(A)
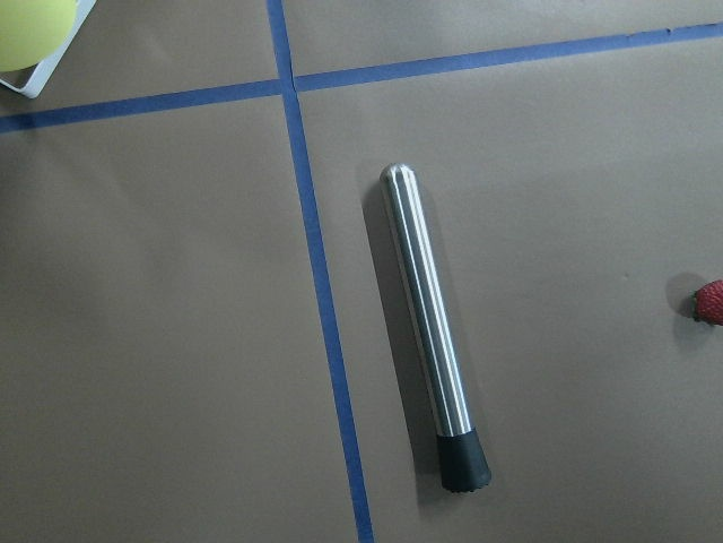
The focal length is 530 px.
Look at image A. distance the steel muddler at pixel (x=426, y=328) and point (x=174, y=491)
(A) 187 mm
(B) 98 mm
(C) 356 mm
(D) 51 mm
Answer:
(A) 187 mm
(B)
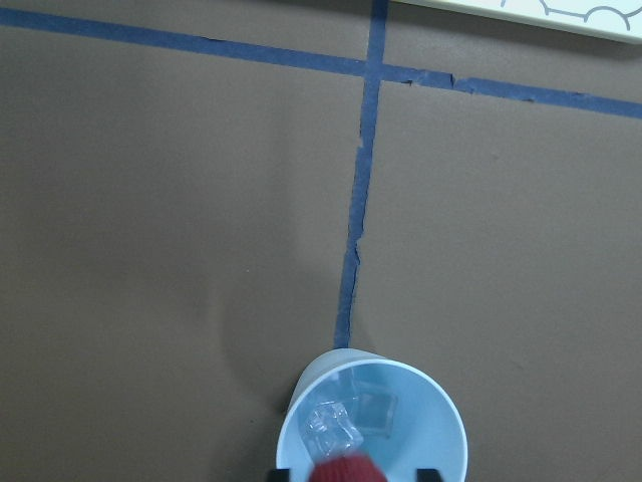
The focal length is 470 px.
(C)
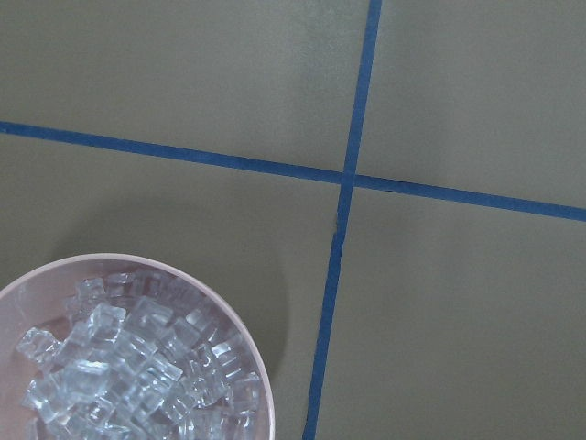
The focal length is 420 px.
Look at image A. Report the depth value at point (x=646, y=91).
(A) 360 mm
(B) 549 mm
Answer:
(A) 360 mm
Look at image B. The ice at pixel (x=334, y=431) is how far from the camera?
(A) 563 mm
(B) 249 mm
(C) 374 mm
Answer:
(B) 249 mm
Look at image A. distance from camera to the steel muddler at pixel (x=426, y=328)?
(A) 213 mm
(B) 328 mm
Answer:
(B) 328 mm
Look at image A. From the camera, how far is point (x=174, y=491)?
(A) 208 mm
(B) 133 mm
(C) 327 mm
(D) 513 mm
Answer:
(C) 327 mm
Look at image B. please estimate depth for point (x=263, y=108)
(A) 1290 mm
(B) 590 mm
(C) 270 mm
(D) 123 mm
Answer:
(C) 270 mm
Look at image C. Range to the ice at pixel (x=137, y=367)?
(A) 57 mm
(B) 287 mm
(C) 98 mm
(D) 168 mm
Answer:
(B) 287 mm
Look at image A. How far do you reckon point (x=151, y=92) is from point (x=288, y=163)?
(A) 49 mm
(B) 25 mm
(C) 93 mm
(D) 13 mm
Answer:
(C) 93 mm
